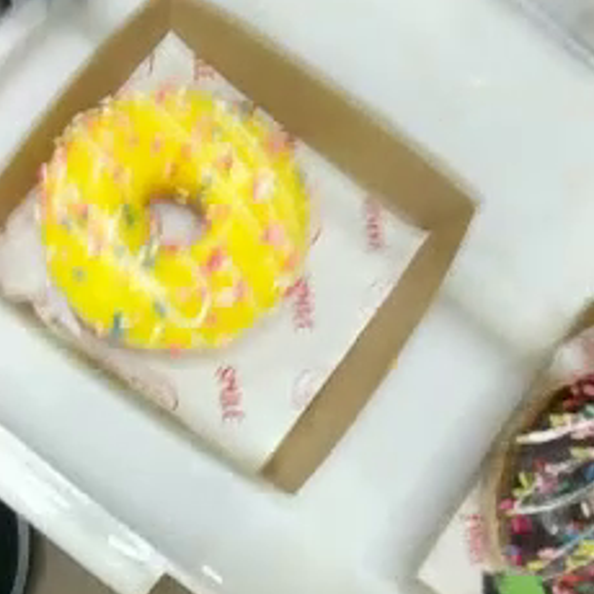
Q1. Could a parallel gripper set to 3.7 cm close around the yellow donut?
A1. no

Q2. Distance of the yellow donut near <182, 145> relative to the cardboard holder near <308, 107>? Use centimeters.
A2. 4.9

